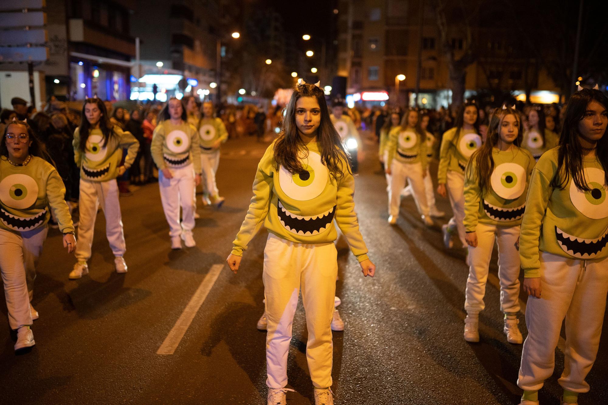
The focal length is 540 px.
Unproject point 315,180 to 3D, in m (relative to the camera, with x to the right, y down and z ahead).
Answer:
(0.08, -0.15, 3.56)

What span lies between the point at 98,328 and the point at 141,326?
41cm

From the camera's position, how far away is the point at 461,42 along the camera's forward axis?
62938 millimetres

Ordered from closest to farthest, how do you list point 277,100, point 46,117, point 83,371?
1. point 83,371
2. point 46,117
3. point 277,100

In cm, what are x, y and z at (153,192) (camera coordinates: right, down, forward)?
(-396, -26, 1408)

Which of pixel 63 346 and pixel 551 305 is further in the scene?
pixel 63 346

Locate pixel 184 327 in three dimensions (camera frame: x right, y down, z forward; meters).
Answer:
(-1.16, 1.21, 5.20)

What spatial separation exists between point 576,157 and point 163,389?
11.0ft

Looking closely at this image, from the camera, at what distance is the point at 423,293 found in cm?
640

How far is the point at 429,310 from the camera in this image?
5.83 m

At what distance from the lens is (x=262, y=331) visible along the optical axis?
514 centimetres

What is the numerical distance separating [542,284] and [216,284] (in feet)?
13.1

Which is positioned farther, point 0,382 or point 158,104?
point 158,104

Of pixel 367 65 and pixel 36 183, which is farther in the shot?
pixel 367 65

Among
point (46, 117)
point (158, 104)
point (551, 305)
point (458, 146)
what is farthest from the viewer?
point (158, 104)

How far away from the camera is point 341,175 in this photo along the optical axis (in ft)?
12.0

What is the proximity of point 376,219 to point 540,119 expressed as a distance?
3543 mm

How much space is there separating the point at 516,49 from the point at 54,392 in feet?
151

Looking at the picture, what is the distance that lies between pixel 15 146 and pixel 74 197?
761 cm

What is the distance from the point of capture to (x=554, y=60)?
119ft

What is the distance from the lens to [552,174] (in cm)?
358

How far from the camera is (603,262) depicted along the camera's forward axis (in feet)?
11.8

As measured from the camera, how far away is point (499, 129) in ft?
16.0
